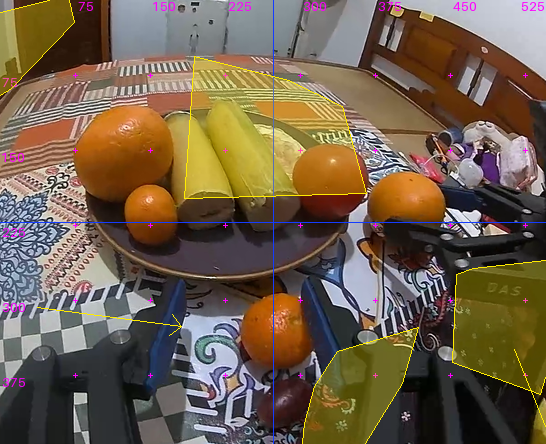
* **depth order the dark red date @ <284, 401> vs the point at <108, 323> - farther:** point at <108, 323>
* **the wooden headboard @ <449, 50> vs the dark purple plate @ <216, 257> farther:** wooden headboard
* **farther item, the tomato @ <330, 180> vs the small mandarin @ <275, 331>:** tomato
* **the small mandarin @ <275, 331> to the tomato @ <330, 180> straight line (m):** 0.089
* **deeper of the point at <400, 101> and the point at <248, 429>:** point at <400, 101>
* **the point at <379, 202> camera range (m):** 0.192
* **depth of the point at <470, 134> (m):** 0.859
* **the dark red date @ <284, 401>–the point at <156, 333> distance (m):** 0.067
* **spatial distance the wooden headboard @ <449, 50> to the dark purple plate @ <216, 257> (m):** 1.472
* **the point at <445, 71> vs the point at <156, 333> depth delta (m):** 0.953
